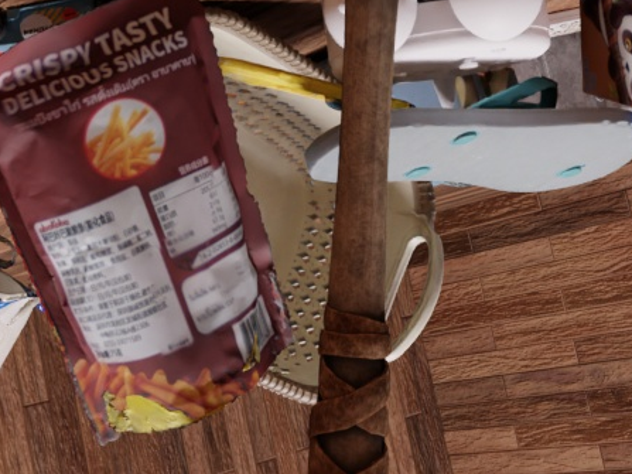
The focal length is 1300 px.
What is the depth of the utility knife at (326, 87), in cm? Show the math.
Edges: (218, 65), (406, 108)
Physical span across the view ≈ 10.9 cm
Span in the image = √((406 - 218)² + (108 - 65)²) = 193 px
Depth = focal length · physical span / span in the image = 1300 · 10.9 / 193 = 73.4 cm
